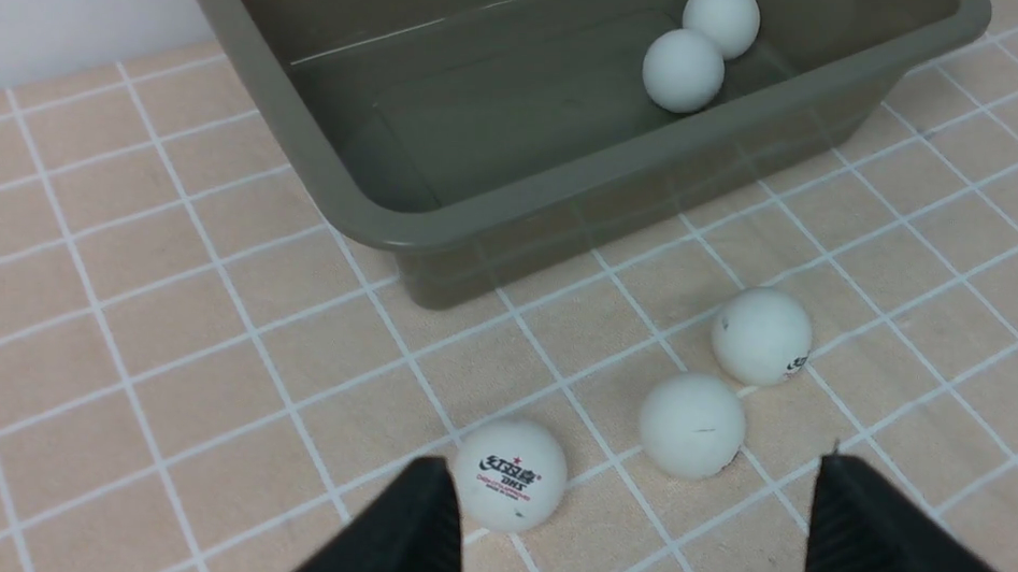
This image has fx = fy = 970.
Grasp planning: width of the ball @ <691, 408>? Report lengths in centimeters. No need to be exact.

4cm

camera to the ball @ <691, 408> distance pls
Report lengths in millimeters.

340mm

